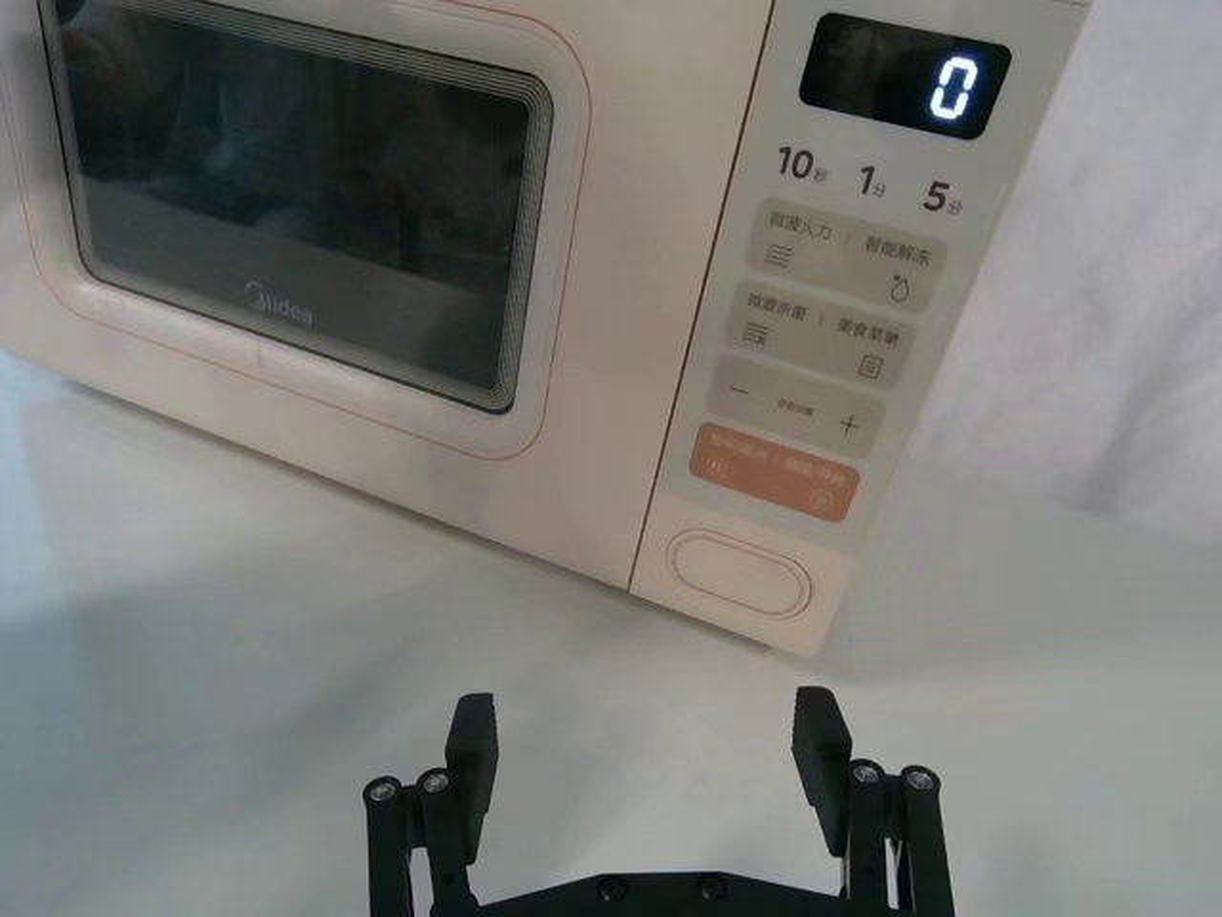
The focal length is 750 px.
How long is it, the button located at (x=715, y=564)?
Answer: ~5.7 cm.
